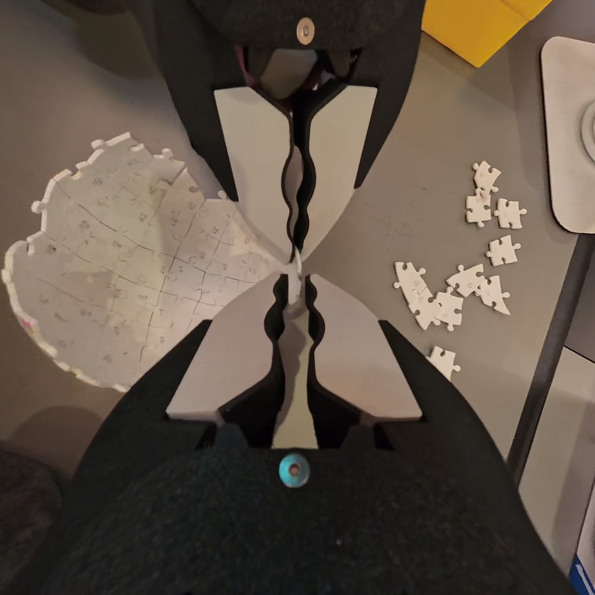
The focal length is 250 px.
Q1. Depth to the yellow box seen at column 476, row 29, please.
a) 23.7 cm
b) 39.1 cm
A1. a) 23.7 cm

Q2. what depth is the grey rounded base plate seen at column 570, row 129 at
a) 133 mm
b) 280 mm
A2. b) 280 mm

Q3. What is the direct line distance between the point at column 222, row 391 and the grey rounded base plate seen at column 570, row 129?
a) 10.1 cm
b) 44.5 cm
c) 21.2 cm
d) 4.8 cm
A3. b) 44.5 cm

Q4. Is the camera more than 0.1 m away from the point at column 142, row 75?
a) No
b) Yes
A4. b) Yes

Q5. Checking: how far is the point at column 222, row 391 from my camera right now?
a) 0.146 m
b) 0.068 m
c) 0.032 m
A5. b) 0.068 m

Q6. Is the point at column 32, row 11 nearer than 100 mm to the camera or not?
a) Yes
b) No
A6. b) No

